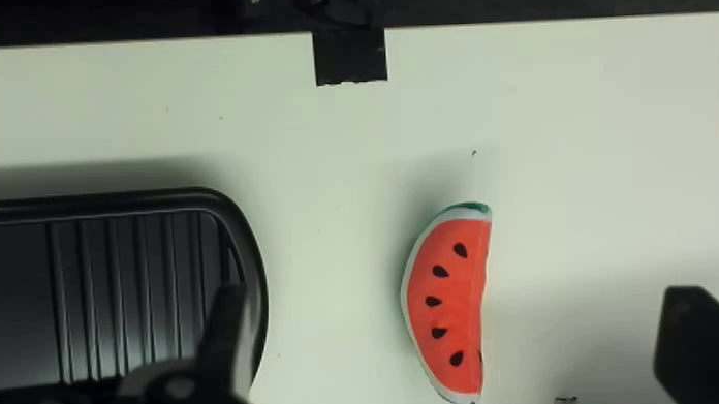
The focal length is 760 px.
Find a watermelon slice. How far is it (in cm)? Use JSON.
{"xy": [449, 307], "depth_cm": 49.9}
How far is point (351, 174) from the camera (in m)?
0.515
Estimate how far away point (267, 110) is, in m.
0.495
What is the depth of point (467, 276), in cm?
49.6
